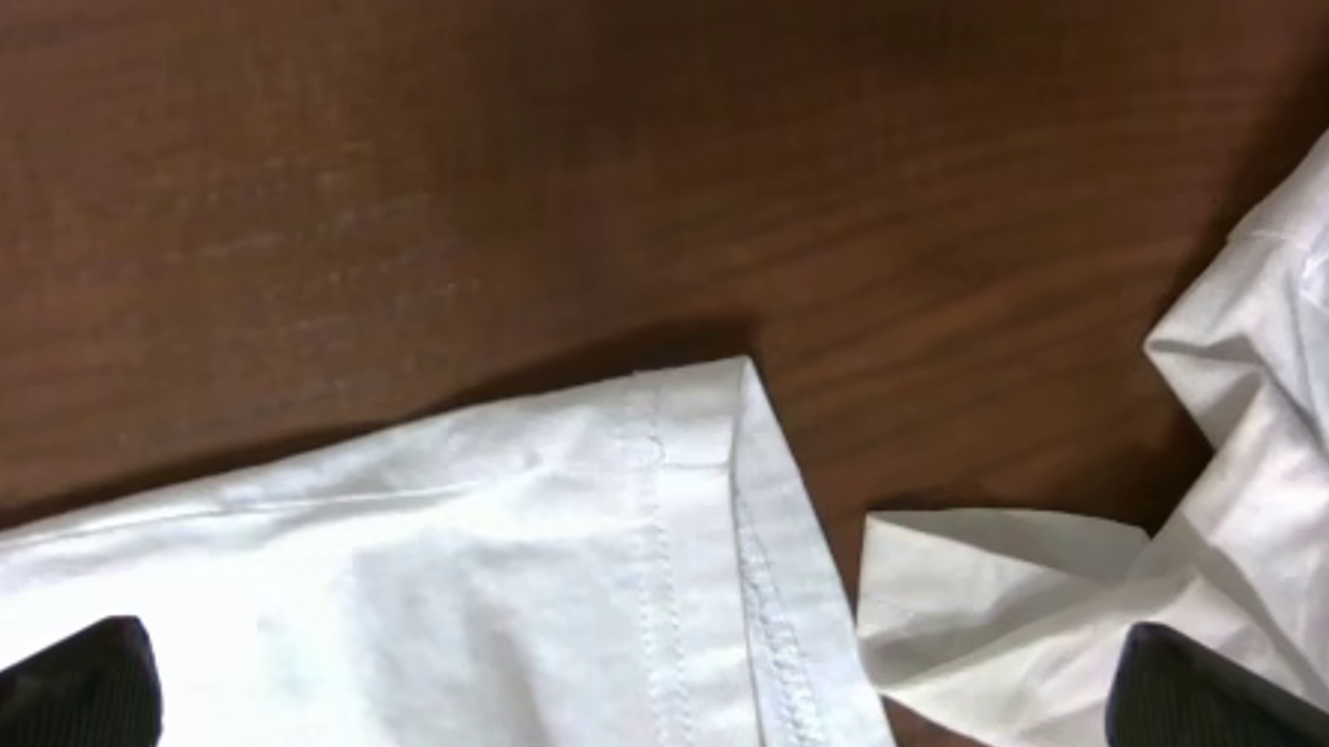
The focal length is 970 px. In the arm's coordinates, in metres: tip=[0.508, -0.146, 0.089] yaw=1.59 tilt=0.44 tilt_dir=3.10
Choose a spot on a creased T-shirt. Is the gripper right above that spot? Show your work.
Creased T-shirt: at (497, 617)
Going straight down, the gripper lands at: (617, 531)
Gap right in the image ≈ -0.023 m
Gap up in the image ≈ -0.018 m
Image right, in the arm's axes = (cos(yaw), sin(yaw)) = (cos(1.59), sin(1.59)) = (-0.019, 1.000)
Image up, in the arm's axes = (-sin(yaw), cos(yaw)) = (-1.000, -0.019)
Move = gap right × image right + gap up × image up = -0.023 × (-0.019, 1.000) + (-0.018) × (-1.000, -0.019) = (0.018, -0.023) m
Goal = tip + move = (0.508, -0.146) + (0.018, -0.023) = (0.526, -0.169) m
Distance to move = √(0.018² + (-0.023)²) = 0.029 m
Lined up (within 0.02 m)? 0.029 ≥ 0.02, so no
